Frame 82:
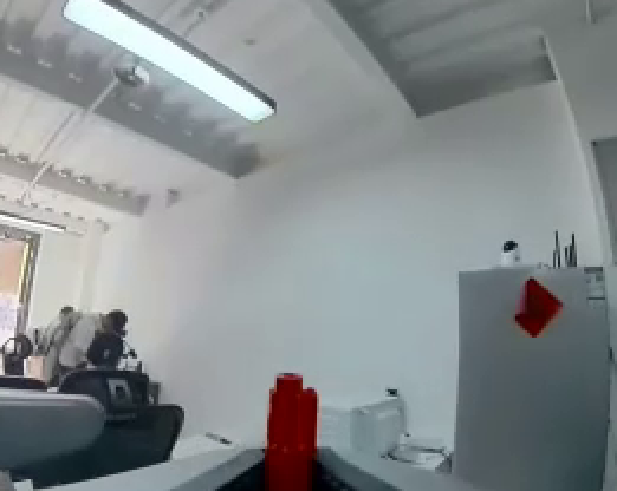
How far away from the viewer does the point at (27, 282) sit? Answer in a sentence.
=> The camera is 14.1 feet from the point at (27, 282).
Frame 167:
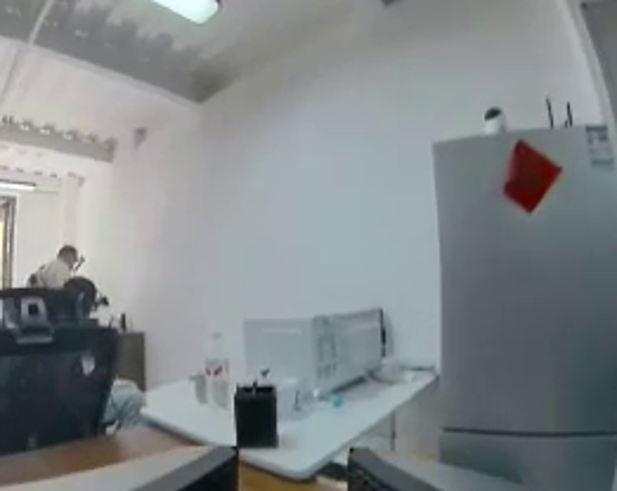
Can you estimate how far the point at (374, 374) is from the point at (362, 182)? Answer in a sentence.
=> It comes to 3.2 feet.
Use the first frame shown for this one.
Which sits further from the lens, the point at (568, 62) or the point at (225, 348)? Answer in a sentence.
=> It's the point at (225, 348).
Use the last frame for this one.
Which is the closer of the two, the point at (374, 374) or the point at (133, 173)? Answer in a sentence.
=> The point at (374, 374) is nearer the lens.
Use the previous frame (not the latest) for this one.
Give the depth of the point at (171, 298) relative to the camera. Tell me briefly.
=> Approximately 11.0 feet.
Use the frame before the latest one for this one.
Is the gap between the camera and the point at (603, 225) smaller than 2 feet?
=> No.
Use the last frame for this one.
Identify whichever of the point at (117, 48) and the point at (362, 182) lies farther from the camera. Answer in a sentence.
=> The point at (117, 48) is more distant.
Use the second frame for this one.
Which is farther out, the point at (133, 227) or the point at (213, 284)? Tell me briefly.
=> Probably the point at (133, 227).
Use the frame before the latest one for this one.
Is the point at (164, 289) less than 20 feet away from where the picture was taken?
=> Yes.
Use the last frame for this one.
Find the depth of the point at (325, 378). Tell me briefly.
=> Maybe 3.3 feet.
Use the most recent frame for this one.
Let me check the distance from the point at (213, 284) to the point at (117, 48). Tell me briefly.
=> Straight line: 6.2 feet.
